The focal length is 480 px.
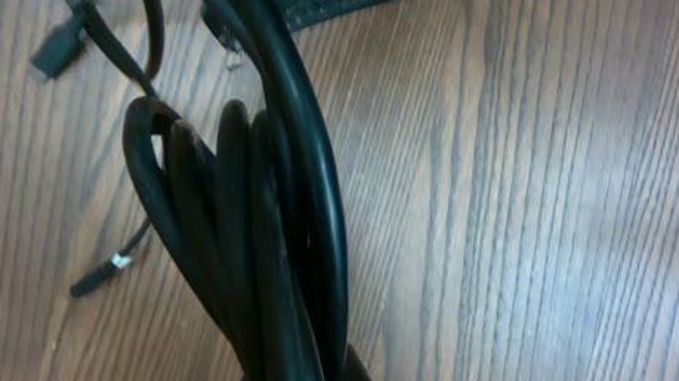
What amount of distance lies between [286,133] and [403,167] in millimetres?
186

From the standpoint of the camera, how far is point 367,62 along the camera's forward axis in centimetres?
25.0

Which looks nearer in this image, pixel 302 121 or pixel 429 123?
pixel 302 121

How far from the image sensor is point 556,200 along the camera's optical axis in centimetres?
26.4

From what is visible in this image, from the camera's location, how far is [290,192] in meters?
0.072

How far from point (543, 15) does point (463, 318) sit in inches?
6.61

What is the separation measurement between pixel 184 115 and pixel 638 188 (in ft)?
0.810

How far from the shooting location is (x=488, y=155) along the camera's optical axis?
0.259m

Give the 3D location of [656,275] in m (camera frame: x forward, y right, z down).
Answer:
(0.272, 0.175, 0.047)

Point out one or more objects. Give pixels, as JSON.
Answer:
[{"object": "cables", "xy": [235, 210]}]

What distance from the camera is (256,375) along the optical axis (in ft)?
0.215

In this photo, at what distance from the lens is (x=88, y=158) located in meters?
0.232

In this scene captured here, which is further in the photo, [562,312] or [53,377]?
[562,312]

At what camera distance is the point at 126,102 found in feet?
0.767

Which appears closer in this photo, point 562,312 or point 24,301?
point 24,301

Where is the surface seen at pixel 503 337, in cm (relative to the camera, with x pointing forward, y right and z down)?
(26.1, 8.8, 7.9)

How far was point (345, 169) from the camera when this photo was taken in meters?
0.249

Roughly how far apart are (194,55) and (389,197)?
0.123m
